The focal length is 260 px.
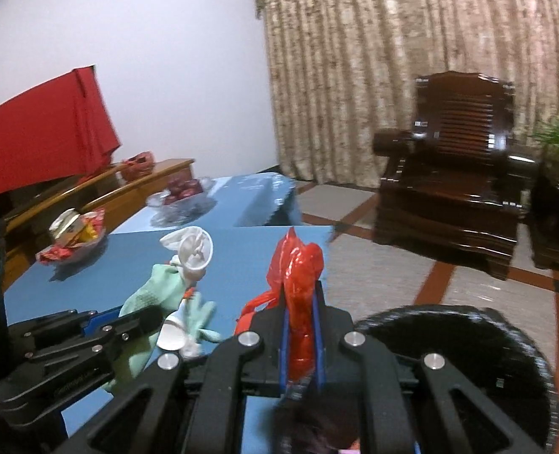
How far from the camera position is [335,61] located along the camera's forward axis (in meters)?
1.882

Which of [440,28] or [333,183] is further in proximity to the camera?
[333,183]

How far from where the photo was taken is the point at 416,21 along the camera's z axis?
1215mm

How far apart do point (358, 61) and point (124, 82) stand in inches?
73.08

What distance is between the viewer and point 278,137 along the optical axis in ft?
8.799

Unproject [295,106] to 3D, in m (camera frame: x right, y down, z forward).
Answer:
(0.145, -1.190, 2.369)

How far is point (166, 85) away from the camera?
171.8cm

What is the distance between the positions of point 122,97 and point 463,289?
94.88 inches

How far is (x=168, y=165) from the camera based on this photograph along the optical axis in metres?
1.640

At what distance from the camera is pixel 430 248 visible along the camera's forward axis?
4.086 ft

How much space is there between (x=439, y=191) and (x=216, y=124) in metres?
1.877

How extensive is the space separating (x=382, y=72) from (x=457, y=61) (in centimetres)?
63.8

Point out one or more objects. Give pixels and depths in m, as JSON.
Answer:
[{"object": "knotted red plastic bag", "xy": [299, 284], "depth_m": 0.108}]

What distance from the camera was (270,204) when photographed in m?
1.068

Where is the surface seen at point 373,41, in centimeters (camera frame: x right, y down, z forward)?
(71.8, -149.3, 158.3)

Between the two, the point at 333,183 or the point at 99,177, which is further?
the point at 333,183

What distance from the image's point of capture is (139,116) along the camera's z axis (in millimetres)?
1631

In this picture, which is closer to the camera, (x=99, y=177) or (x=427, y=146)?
(x=99, y=177)
